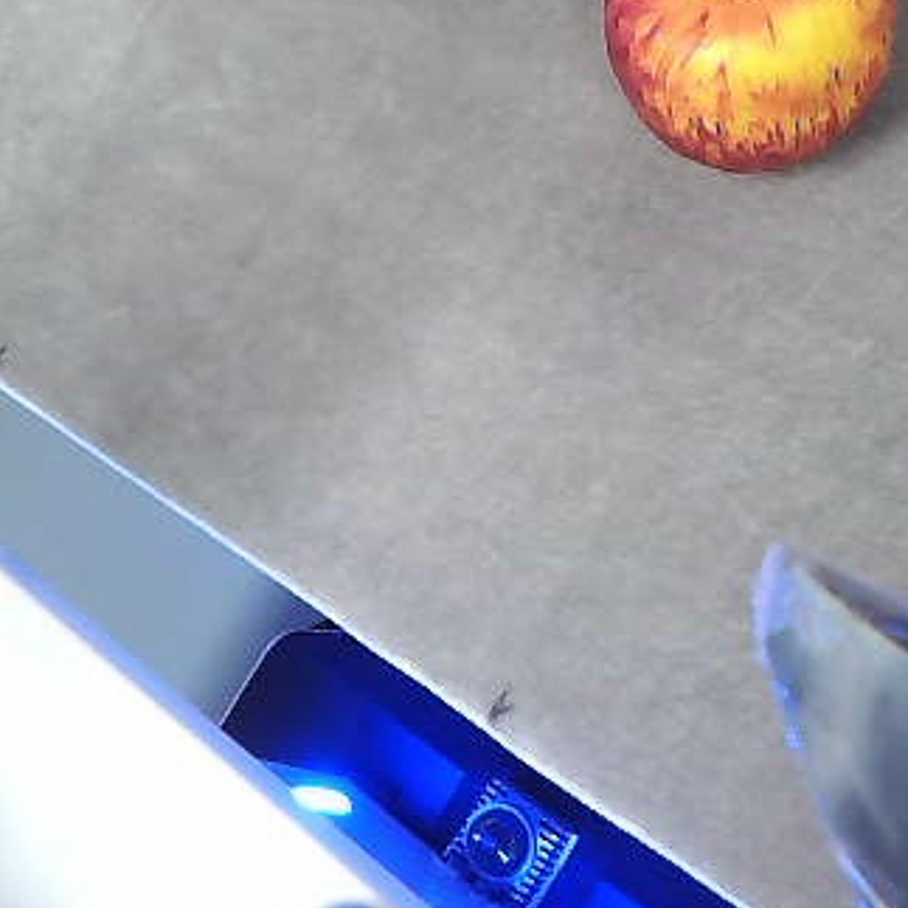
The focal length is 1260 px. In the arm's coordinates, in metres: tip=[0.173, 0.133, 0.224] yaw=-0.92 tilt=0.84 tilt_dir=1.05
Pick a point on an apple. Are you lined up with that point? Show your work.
Apple: at (754, 15)
Going straight down, the gripper lands at: (666, 747)
Error right in the picture ≈ 0.046 m
Error up in the picture ≈ 0.157 m
Picture right, in the arm's axes = (cos(yaw), sin(yaw)) = (cos(-0.92), sin(-0.92)) = (0.606, -0.796)
Picture up, in the arm's axes = (-sin(yaw), cos(yaw)) = (0.796, 0.606)
Move = error right × picture right + error up × picture up = 0.046 × (0.606, -0.796) + 0.157 × (0.796, 0.606) = (0.153, 0.059) m
New position = tip + move = (0.173, 0.133) + (0.153, 0.059) = (0.326, 0.192) m
Length of the move = √(0.153² + 0.059²) = 0.164 m
Lined up (within 0.02 m)? 0.164 ≥ 0.02, so no
